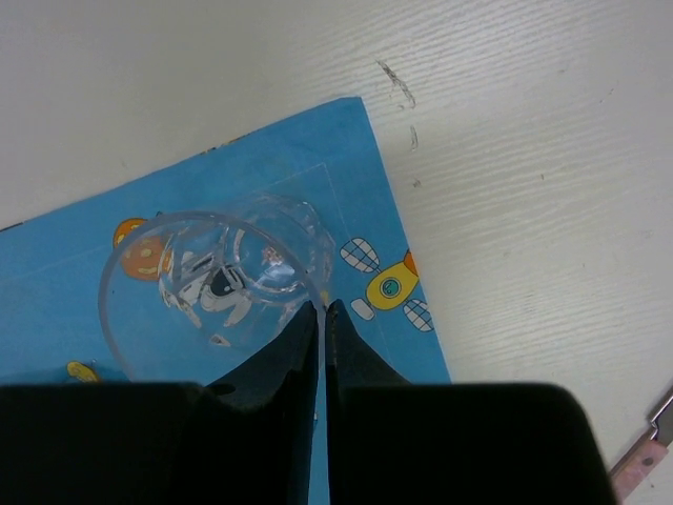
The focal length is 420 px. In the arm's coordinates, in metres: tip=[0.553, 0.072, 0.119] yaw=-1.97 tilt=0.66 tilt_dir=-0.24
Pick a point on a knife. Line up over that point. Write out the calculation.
Knife: pixel (648, 451)
Where the gripper would land: (347, 258)
Gap right in the picture ~ 0.175 m
Gap up in the picture ~ -0.115 m
Picture right, in the arm's axes = (cos(yaw), sin(yaw)) = (cos(-1.97), sin(-1.97)) = (-0.389, -0.921)
Picture up, in the arm's axes = (-sin(yaw), cos(yaw)) = (0.921, -0.389)
Move = gap right * picture right + gap up * picture up = 0.175 * (-0.389, -0.921) + (-0.115) * (0.921, -0.389) = (-0.174, -0.116) m
Goal = tip + move = (0.553, 0.072) + (-0.174, -0.116) = (0.379, -0.044) m
Distance to move = sqrt((-0.174)**2 + (-0.116)**2) = 0.209 m
Lined up to begin with (within 0.02 m)? 0.209 >= 0.02, so no
